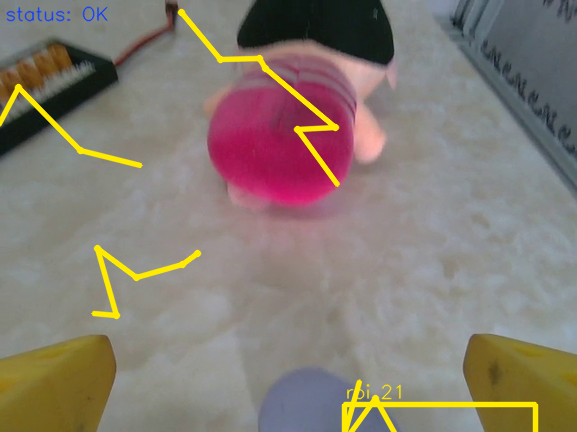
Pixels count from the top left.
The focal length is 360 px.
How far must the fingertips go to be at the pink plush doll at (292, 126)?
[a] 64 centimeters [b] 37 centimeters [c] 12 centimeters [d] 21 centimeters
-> [c]
